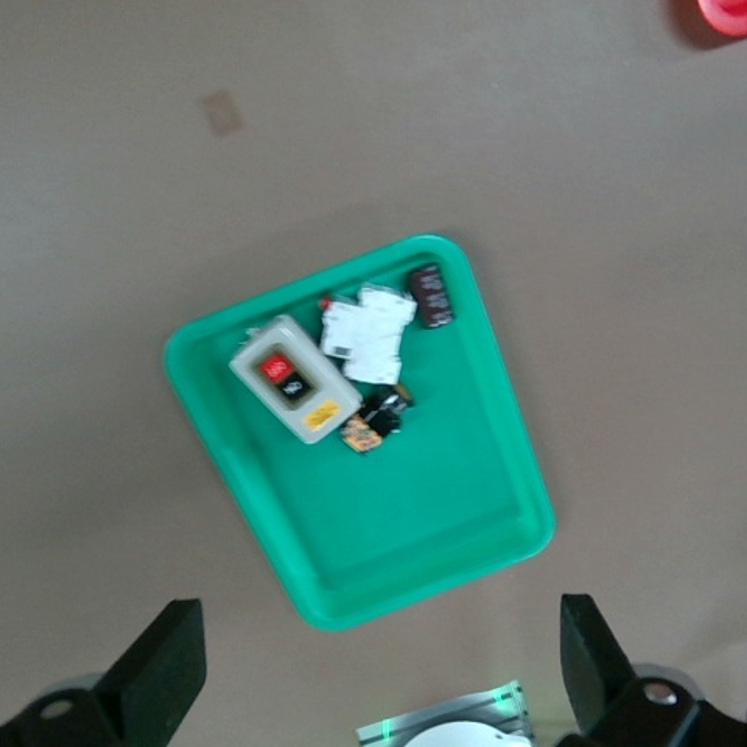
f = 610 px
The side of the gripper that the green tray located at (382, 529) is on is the left.
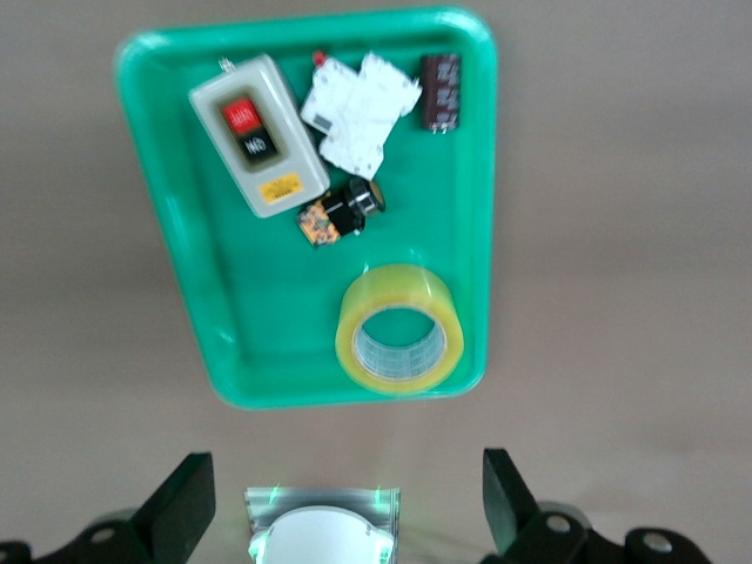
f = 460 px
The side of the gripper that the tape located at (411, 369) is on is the right.
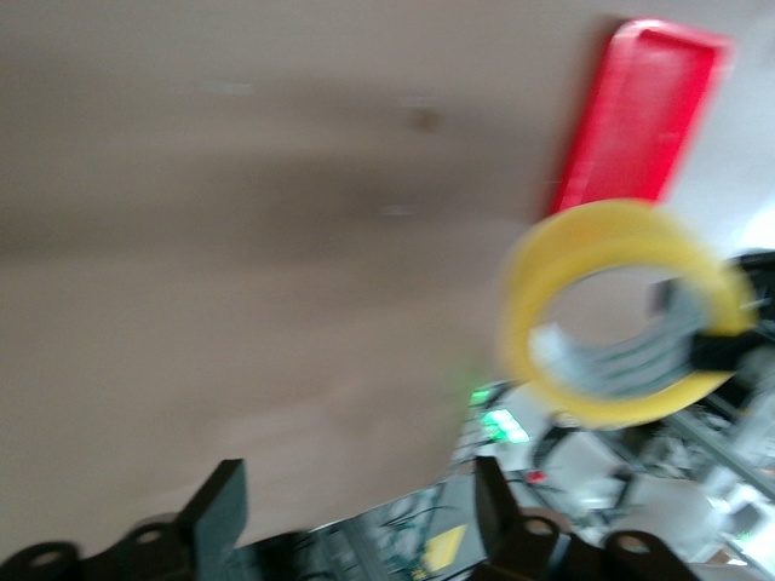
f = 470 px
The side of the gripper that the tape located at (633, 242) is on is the right.
